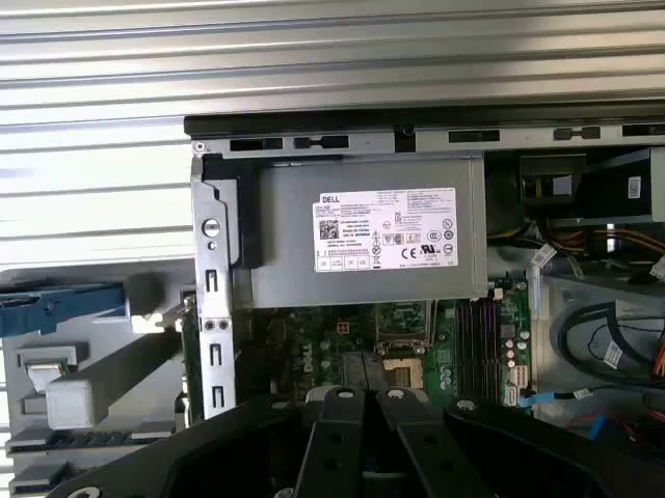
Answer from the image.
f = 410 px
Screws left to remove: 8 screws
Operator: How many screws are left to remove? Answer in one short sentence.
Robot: There are 8 screws left to remove.
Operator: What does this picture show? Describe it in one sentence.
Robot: A black gripper is over an opened Dell computer, with a metal power supply, a green circuit board and cables visible inside, on a ribbed metallic surface.
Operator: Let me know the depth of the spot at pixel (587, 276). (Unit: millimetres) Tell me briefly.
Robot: 330 mm, roughly.
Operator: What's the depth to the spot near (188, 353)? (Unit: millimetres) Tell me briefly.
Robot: About 302 mm from the camera.
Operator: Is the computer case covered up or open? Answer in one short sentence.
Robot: The computer case is open, with its insides showing.
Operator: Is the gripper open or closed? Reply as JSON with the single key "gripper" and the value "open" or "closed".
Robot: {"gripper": "closed"}
